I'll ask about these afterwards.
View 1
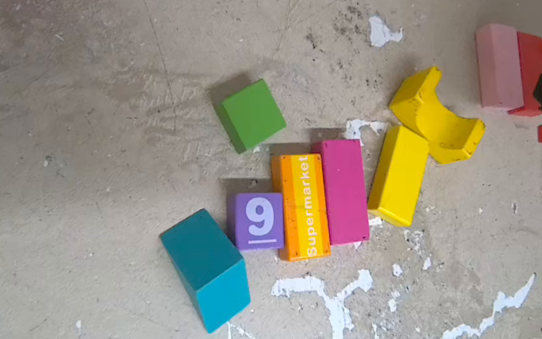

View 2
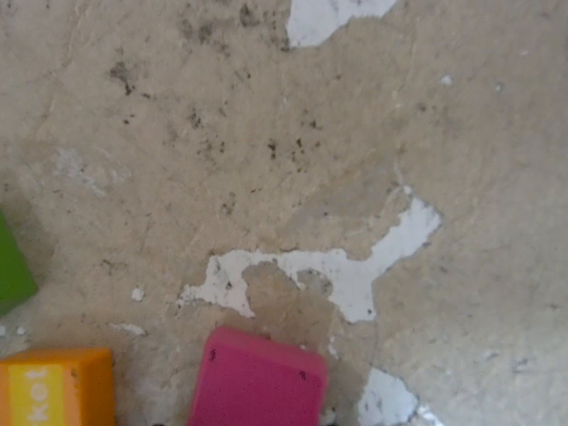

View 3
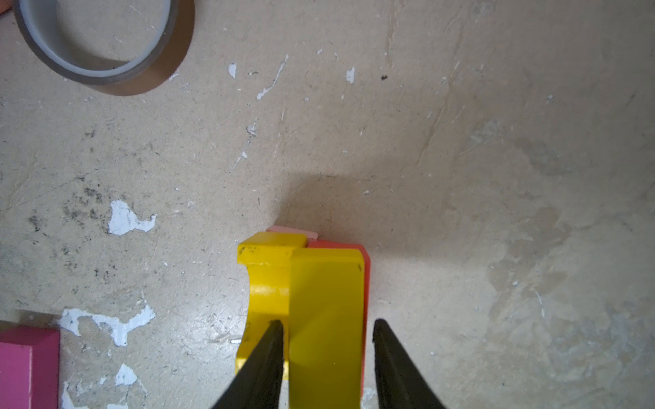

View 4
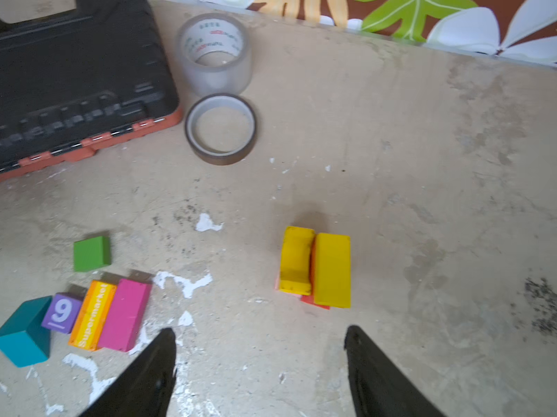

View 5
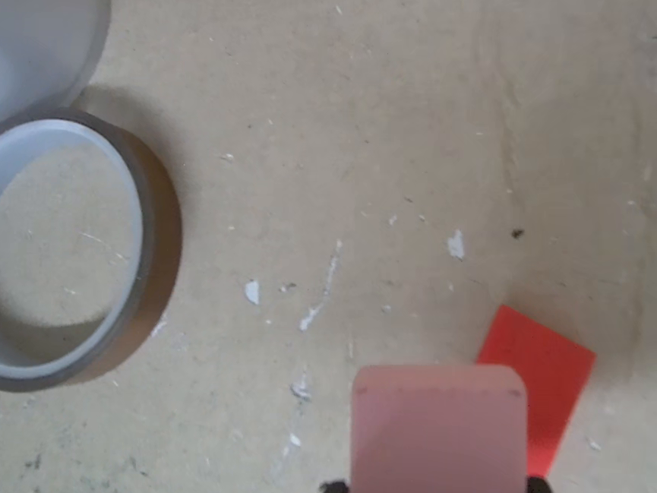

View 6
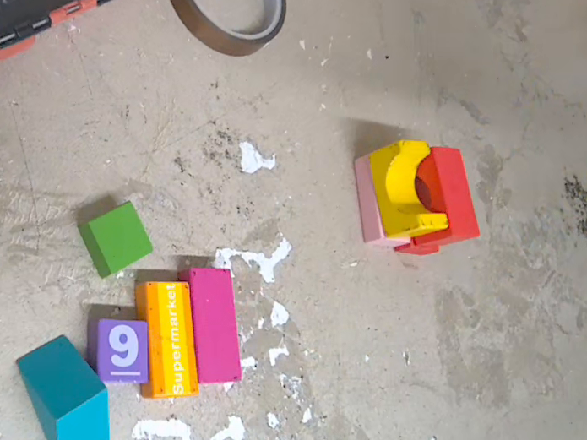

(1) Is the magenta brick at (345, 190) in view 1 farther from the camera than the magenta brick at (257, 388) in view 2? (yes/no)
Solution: yes
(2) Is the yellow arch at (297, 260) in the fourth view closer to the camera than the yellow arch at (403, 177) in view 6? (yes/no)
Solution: yes
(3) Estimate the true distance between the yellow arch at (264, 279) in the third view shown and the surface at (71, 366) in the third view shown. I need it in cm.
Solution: 15.9 centimetres
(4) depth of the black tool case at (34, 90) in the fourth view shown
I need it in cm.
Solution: 23.4 centimetres
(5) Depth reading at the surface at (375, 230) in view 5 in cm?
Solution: 17.3 centimetres
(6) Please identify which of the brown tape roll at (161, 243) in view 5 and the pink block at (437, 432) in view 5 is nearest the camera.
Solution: the pink block
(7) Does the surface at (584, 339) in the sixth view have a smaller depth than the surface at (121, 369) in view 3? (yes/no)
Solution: no
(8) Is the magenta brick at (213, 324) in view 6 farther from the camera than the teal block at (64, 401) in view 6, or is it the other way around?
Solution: the magenta brick
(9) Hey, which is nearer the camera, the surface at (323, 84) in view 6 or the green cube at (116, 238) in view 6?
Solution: the green cube at (116, 238) in view 6
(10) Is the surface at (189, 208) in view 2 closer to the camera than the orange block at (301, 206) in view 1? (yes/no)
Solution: yes
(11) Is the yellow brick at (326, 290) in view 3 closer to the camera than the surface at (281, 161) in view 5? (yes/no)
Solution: yes
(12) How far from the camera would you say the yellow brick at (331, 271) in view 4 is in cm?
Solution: 21.0 centimetres
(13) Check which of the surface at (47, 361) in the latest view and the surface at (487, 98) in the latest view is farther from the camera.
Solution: the surface at (487, 98) in the latest view
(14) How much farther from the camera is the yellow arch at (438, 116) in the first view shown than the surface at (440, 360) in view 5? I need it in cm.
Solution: 15.0 centimetres
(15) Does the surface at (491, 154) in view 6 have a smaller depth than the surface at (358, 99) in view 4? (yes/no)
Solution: no
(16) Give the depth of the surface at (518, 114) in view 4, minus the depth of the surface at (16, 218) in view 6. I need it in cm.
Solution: 8.4 centimetres
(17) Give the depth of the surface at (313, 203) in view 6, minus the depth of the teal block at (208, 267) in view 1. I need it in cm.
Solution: 20.5 centimetres
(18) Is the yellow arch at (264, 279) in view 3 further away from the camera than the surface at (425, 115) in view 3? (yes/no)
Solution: no
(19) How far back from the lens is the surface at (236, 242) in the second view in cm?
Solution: 10.2 centimetres
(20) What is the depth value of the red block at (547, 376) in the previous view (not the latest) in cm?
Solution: 13.5 centimetres
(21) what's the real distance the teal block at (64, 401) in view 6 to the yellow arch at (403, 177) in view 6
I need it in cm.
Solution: 28.4 centimetres
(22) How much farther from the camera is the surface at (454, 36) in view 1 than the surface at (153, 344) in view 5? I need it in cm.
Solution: 14.6 centimetres
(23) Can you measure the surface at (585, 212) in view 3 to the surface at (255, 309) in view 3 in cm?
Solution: 20.2 centimetres
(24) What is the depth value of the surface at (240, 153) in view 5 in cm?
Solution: 19.3 centimetres
